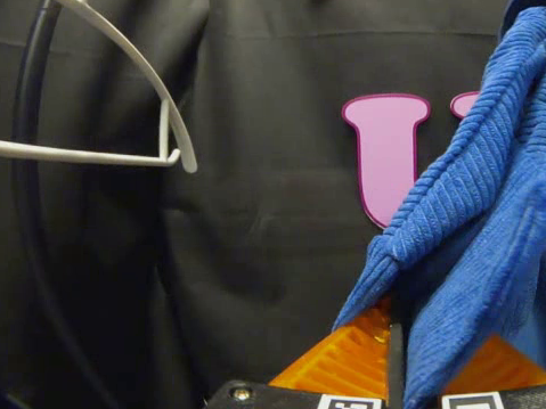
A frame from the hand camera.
How far is the spot at pixel <363, 189> to the spot at pixel <170, 170> (centimetres)? Round it.
Answer: Around 32 cm
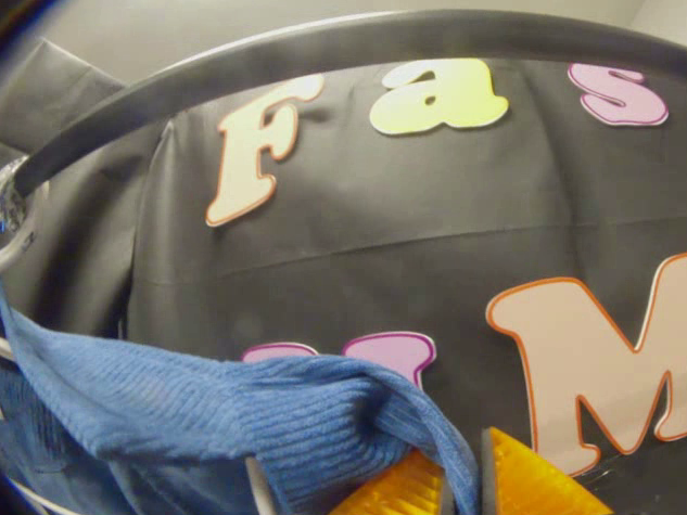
How far is the spot at pixel <500, 344> to the spot at pixel <623, 451> (centimetres)? Round it.
Answer: Around 23 cm
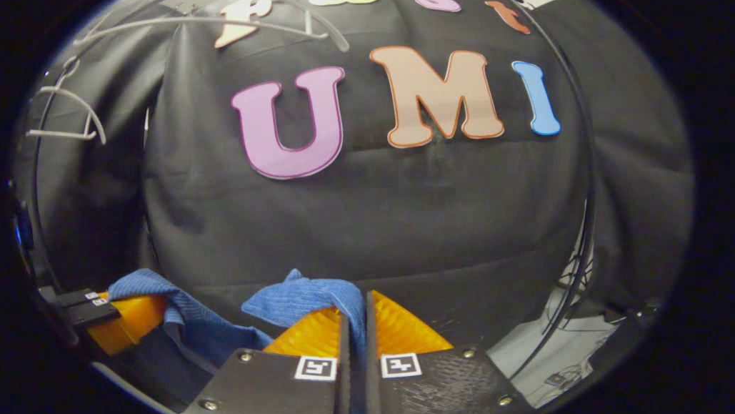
How far is the spot at pixel <539, 114> to the spot at pixel <231, 176> (centimetres)? Round it.
Answer: Around 88 cm
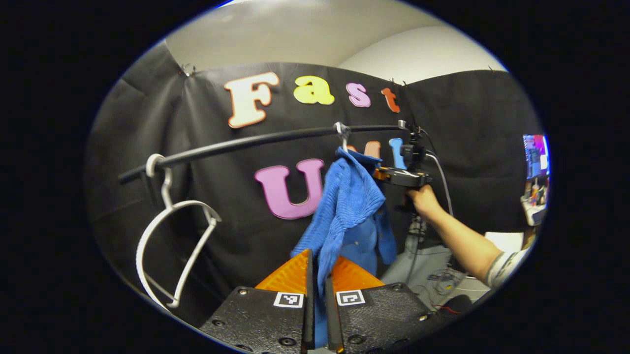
How far is the spot at pixel <388, 128> to the black rail seen at <256, 140> (centimetres)? Round it.
Answer: Around 38 cm
